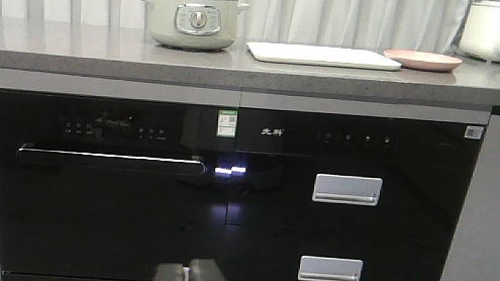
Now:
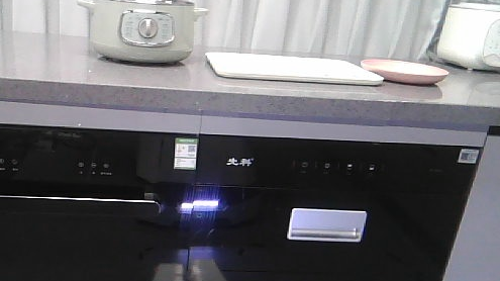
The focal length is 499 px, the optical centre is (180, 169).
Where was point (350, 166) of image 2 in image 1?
[367, 138]
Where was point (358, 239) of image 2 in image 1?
[374, 203]
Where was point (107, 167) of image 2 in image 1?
[162, 133]
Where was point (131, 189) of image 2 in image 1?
[181, 152]
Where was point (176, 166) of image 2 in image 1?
[219, 133]
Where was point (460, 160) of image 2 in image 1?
[466, 135]
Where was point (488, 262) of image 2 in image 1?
[492, 229]
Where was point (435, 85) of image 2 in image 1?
[450, 72]
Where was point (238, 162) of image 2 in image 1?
[271, 132]
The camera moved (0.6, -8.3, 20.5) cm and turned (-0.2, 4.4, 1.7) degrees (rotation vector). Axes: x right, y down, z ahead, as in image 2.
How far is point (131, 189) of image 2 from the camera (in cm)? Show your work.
Match in image 1: (181, 152)
Lens distortion: small
Corrected for the turn = (181, 152) rotated by (0.2, -4.4, -1.7) degrees = (142, 151)
Disparity in y = 151 - 189 = -38 px
Pixels from centre = 151 - 169 = -18 px
Depth = (focal length × move down - pixels from centre × move ahead) / disparity = (499 × (-8.3) - (-18) × 20.5) / (-38) = (-4141.7 - (-369)) / (-38) = -3772.7 / (-38) = 99.3 cm
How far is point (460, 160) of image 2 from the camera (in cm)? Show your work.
Match in image 1: (466, 135)
Lens distortion: small
Corrected for the turn = (466, 135) rotated by (0.2, -4.4, -1.7) degrees = (416, 127)
Disparity in x = 416 - 460 = -44 px
Pixels from centre = 416 - 180 = 236 px
Depth = (focal length × move right - pixels from centre × move ahead) / disparity = (499 × 0.6 - 236 × 20.5) / (-44) = (299.4 - 4838) / (-44) = -4538.6 / (-44) = 103.2 cm
